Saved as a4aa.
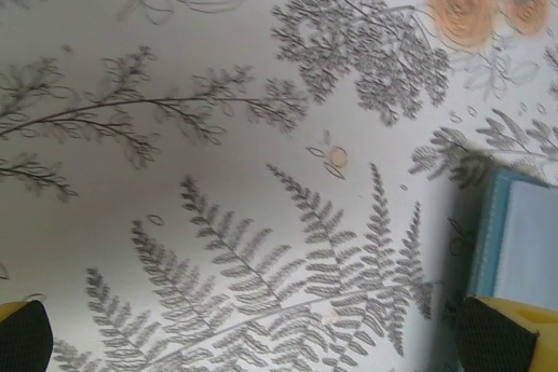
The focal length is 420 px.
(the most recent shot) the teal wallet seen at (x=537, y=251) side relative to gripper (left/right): right
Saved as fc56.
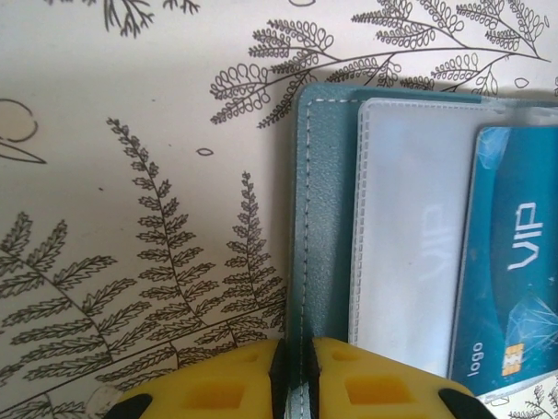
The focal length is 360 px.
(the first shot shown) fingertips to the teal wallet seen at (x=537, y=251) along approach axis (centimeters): 7.9
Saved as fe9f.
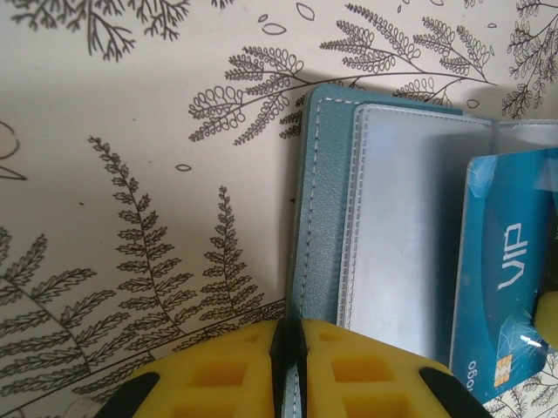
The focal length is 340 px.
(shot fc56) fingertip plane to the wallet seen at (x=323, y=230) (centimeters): 0.8
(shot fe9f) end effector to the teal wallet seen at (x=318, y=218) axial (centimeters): 0.8
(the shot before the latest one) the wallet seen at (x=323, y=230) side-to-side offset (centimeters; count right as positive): 0.7
